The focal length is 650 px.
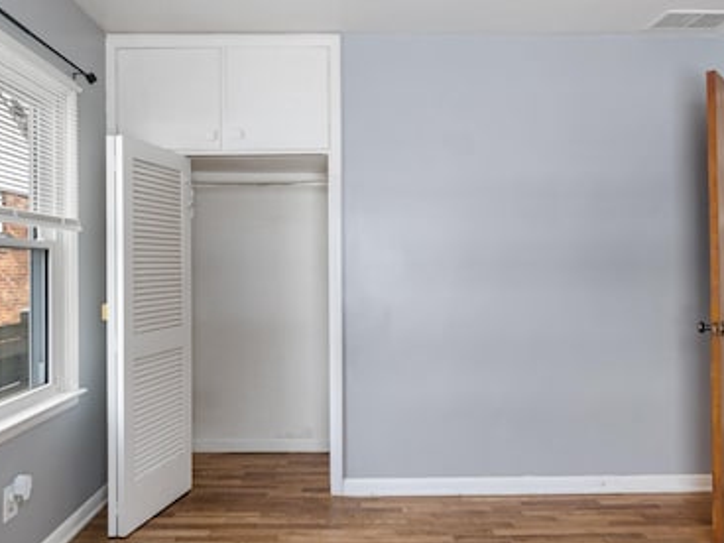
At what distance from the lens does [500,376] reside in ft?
11.6

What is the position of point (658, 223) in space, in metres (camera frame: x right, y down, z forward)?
(1.60, -0.26, 3.54)

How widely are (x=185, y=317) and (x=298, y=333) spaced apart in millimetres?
1041

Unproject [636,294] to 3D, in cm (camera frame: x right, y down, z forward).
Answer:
(148, 12, 354)

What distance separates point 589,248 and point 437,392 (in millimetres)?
1129

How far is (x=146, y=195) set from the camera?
3.13 meters

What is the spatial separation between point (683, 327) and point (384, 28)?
7.46 ft

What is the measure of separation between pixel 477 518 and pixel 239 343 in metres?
2.00

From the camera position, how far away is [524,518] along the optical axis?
10.4ft

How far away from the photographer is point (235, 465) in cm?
406

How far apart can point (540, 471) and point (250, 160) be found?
7.96ft

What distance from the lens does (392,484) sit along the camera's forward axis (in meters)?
3.50

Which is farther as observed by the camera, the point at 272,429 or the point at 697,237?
the point at 272,429

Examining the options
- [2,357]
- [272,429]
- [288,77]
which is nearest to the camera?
[2,357]

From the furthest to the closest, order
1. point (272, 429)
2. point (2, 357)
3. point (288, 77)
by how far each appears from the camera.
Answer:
point (272, 429) > point (288, 77) > point (2, 357)

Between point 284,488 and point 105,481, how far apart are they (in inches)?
37.5

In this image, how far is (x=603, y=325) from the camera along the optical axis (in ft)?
11.6

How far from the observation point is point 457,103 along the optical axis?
3515 mm

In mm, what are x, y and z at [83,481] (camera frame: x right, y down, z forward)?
(-1350, 1016, 3102)

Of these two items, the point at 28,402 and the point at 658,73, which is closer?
the point at 28,402

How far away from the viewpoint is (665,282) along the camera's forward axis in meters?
3.54

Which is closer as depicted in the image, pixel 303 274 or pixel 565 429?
pixel 565 429

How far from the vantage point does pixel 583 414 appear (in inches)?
139
